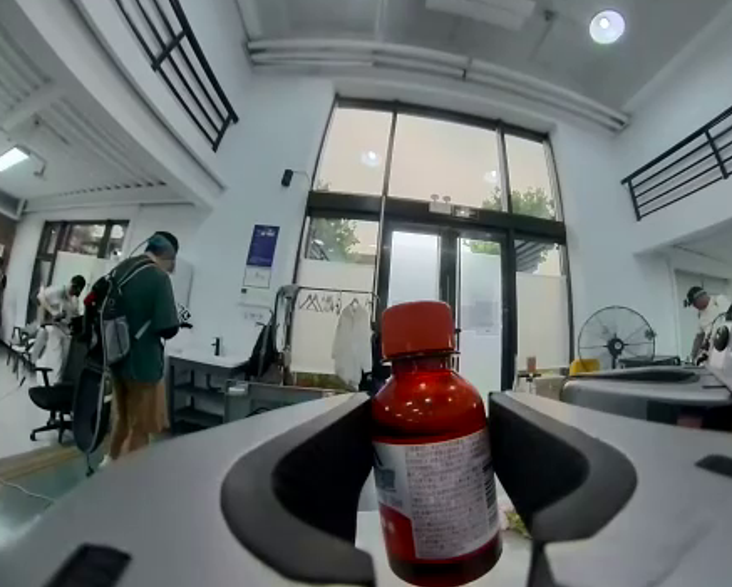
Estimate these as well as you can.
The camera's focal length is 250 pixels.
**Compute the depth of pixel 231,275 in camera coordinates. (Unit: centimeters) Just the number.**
266.6

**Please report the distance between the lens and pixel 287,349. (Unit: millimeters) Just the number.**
2586

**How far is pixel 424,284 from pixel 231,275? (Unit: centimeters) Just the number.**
211.6

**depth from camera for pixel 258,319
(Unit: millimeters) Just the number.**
2586

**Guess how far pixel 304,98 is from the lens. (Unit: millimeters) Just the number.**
3025

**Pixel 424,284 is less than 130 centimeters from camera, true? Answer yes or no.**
No.

